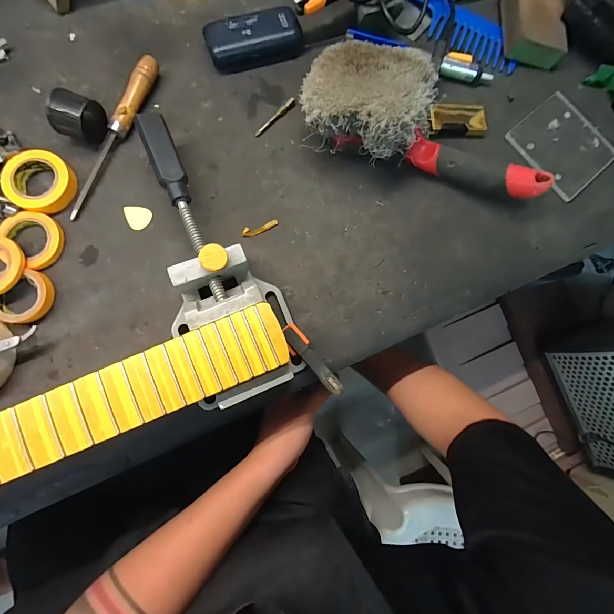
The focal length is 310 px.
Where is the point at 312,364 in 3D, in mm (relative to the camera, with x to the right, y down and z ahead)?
(5, 55, 294)

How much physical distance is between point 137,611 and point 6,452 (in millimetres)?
197

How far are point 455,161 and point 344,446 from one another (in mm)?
874

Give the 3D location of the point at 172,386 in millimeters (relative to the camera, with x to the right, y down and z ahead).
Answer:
(-107, 63, 243)

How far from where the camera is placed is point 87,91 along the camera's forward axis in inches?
13.24

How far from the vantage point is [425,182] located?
36.3 cm

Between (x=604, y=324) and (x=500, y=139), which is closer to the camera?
(x=500, y=139)

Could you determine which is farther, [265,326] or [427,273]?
[427,273]

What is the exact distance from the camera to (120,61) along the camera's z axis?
0.34m

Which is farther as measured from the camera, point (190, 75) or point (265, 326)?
point (190, 75)

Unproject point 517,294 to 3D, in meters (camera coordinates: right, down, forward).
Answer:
(0.488, -0.030, 0.712)

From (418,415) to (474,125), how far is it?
37.3 centimetres

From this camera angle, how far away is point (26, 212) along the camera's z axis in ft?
0.99

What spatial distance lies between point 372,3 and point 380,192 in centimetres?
20.9

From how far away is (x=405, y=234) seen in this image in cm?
34.8

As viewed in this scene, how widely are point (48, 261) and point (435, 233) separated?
15.99 inches

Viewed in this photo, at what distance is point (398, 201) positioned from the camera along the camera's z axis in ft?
1.16

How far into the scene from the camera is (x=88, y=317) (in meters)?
0.30

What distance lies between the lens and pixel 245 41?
34.3 centimetres

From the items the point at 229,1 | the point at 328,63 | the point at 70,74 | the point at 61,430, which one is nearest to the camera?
the point at 61,430

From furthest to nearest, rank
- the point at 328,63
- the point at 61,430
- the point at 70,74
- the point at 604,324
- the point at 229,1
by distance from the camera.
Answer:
the point at 604,324
the point at 229,1
the point at 70,74
the point at 328,63
the point at 61,430

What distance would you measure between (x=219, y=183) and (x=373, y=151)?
0.551ft

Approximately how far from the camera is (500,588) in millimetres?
202
